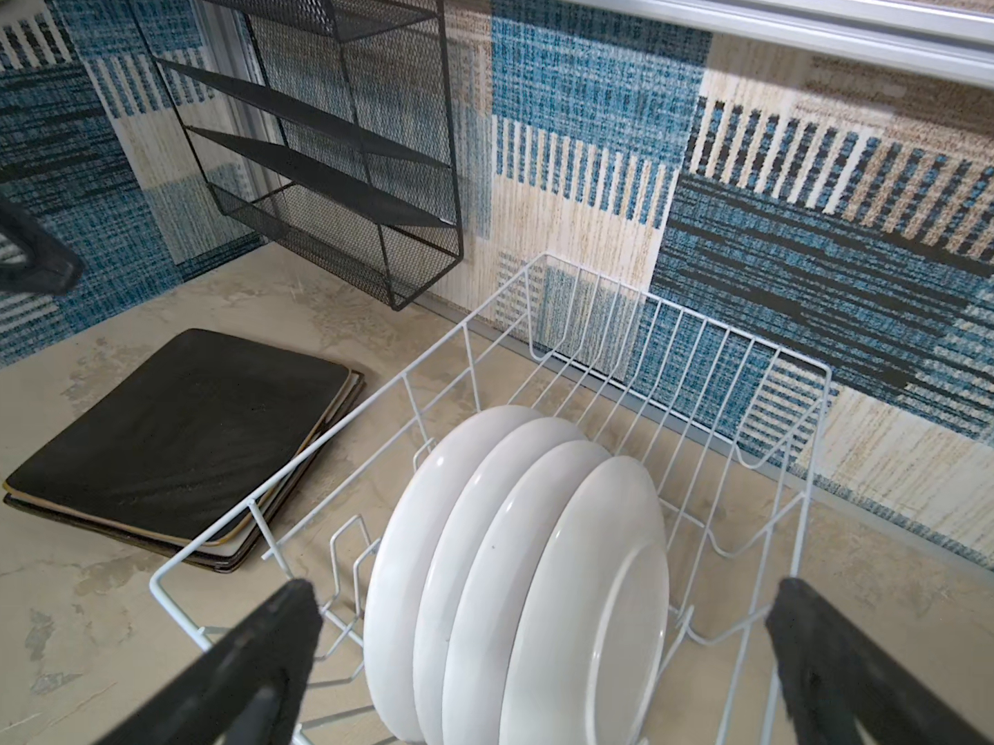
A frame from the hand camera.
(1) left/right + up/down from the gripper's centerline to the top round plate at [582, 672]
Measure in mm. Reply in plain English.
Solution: 20 mm to the right and 154 mm down in the end effector's frame.
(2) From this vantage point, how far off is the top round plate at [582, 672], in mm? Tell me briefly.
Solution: 234 mm.
